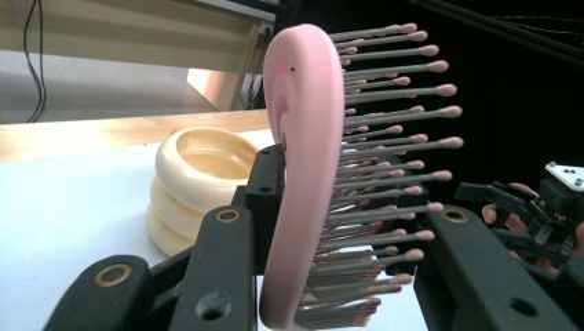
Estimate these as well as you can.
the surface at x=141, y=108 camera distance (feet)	5.7
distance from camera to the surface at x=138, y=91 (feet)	6.2
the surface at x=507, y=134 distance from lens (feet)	3.2
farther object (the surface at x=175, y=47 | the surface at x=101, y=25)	surface at x=175, y=47
